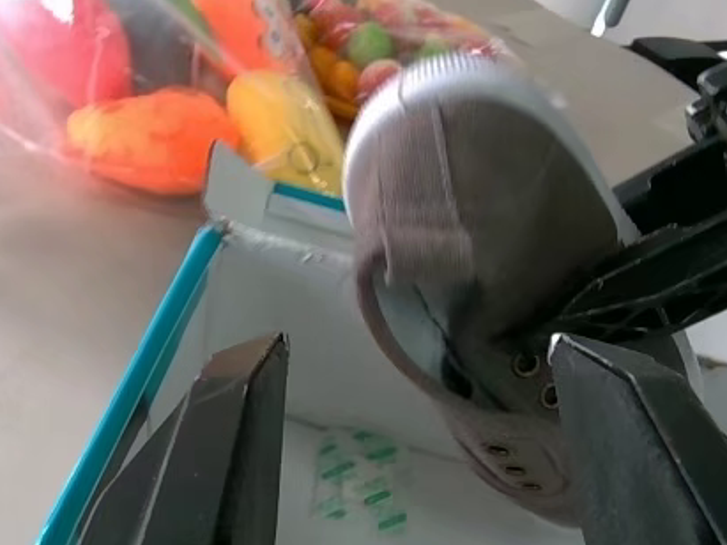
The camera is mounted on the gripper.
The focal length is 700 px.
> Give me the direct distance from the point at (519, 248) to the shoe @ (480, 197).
It comes to 1.5 centimetres.
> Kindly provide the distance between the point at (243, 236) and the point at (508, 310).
The distance is about 9.4 centimetres.
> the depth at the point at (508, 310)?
Roughly 15.3 centimetres.
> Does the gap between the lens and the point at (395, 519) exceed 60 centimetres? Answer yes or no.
no
